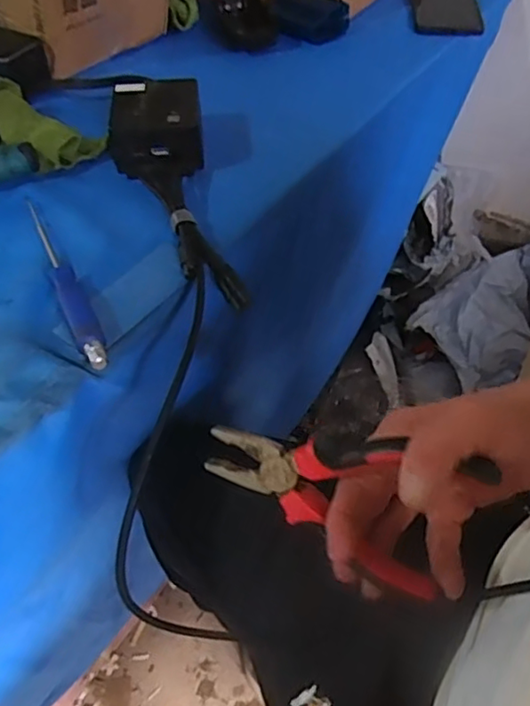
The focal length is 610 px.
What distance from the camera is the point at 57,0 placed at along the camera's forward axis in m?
0.556

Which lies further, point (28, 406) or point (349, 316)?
point (349, 316)

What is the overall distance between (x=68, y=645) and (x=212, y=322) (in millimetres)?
349

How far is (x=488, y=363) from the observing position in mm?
980

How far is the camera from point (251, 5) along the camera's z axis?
0.681 meters

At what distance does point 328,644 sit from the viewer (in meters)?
0.552

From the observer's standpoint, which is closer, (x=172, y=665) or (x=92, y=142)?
(x=92, y=142)

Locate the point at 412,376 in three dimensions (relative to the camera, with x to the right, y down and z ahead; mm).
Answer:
(253, 41, 1043)

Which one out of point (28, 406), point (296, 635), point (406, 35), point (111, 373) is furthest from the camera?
point (406, 35)

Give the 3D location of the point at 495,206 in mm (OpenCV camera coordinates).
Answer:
(375, -239, 984)

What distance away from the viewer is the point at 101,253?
453mm

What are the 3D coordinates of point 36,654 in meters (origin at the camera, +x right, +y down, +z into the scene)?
(-0.211, 0.278, 0.564)

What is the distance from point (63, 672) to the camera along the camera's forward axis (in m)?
0.608

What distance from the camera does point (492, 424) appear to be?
298 millimetres

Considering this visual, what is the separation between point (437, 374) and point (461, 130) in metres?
0.392

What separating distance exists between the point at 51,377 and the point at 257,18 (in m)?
0.502

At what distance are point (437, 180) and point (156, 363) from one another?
642mm

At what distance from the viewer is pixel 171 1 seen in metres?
0.661

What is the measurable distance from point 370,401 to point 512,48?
0.560 metres

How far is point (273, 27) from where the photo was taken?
67.1cm

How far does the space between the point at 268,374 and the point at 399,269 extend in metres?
0.380

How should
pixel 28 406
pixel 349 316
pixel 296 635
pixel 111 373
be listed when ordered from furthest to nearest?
pixel 349 316
pixel 296 635
pixel 111 373
pixel 28 406

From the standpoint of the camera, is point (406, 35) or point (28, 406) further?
point (406, 35)
